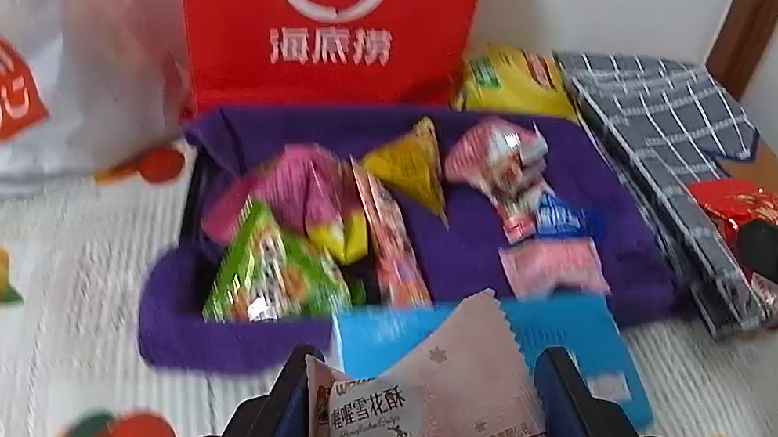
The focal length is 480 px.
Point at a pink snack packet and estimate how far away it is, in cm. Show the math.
Pixel: (536, 268)
Edges: (504, 270), (600, 265)
Size in the image = √((600 - 504)² + (270 - 265)²) = 96 px
True size ≈ 6.8 cm
Distance = focal length · true size / size in the image = 480 · 6.8 / 96 = 34.0 cm
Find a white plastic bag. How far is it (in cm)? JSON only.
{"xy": [39, 41], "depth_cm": 22.0}
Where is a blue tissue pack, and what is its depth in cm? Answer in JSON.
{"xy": [370, 338], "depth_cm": 22.1}
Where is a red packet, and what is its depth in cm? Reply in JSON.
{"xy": [732, 204], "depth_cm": 16.2}
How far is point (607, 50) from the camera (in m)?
0.571
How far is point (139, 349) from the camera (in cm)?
24.4
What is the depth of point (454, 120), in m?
0.413
